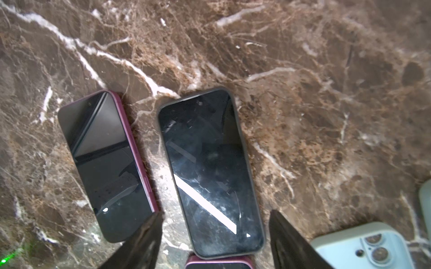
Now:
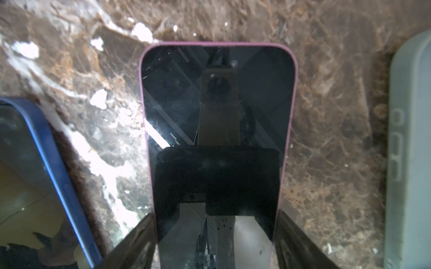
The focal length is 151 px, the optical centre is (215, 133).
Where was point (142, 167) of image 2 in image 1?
out of view
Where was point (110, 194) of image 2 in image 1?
out of view
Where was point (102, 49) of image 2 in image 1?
[167, 253]
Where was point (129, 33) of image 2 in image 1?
[178, 247]
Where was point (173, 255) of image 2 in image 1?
out of view
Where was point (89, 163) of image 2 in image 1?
out of view
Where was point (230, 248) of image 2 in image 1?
out of view
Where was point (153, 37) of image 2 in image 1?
[189, 247]
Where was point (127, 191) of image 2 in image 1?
out of view
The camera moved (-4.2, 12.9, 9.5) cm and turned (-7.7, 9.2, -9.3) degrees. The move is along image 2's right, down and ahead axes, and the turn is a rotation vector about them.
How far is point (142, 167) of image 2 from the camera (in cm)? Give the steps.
In image 1: out of view, so can't triangulate
Estimated depth ≈ 8.8 cm
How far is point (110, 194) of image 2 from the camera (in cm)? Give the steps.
In image 1: out of view, so can't triangulate
Estimated depth ≈ 9.2 cm
